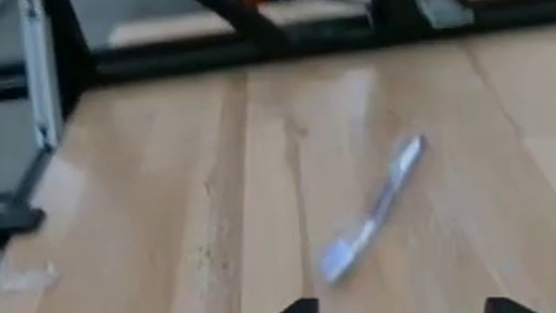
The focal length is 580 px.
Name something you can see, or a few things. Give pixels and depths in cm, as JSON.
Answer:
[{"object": "loose toothbrush", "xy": [372, 220], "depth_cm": 41.1}]

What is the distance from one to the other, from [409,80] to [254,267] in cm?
28.5

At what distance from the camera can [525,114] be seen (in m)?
0.496

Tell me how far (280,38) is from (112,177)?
0.248m

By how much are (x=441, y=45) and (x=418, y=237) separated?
31.5 centimetres

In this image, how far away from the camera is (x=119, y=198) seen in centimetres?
48.8

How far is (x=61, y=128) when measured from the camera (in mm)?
599

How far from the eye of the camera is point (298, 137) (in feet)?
1.721

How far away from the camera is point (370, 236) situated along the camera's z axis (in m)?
0.398

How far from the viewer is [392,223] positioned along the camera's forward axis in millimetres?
406

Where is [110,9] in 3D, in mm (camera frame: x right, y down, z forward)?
(-874, -769, 3264)

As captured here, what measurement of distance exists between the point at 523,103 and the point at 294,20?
301mm

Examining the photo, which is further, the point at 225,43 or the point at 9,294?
the point at 225,43

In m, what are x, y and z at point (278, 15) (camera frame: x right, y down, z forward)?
(0.004, -0.175, 0.743)

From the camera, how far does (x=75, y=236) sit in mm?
456

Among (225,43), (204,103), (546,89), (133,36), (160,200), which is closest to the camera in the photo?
(160,200)

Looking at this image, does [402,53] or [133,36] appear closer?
[402,53]

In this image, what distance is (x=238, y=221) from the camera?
17.24 inches
